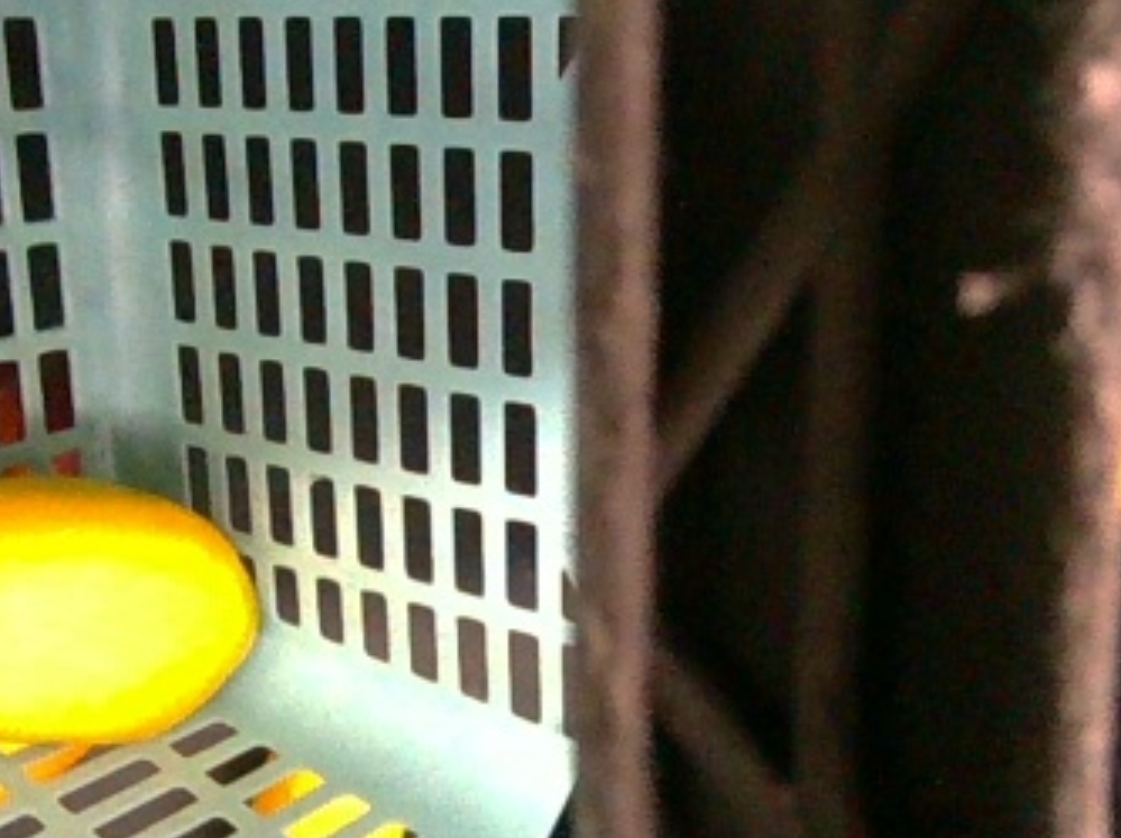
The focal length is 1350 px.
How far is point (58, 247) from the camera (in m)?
0.326
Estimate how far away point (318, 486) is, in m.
0.320
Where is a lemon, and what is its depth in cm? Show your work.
Pixel: (55, 610)
Opposite edges: (65, 479), (65, 738)
Size in pixels = 738 − 479 = 259 px
Physical size ≈ 5.9 cm
Distance = focal length × physical size / size in pixels = 1350 × 5.9 / 259 = 30.8 cm
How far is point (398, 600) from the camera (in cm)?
31.4
